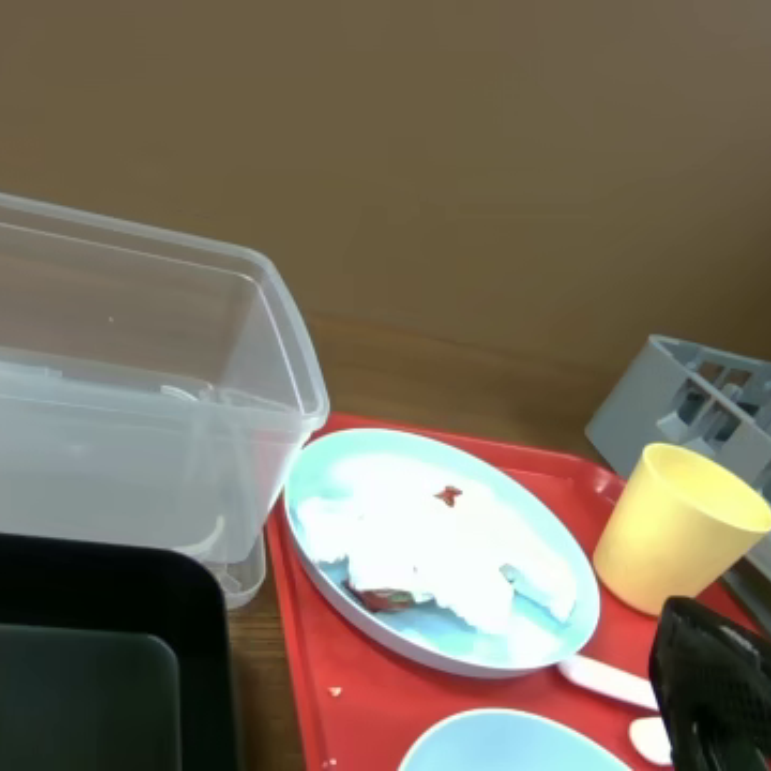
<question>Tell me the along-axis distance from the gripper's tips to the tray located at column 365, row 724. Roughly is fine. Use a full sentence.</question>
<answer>The remaining forward travel before the fingers are even with the tray located at column 365, row 724 is 13 centimeters.</answer>
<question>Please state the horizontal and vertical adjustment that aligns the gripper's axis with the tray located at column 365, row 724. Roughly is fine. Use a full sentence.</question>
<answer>The in-plane displacement from the gripper axis to the tray located at column 365, row 724 amounts to 2 centimeters to the right and 18 centimeters down.</answer>
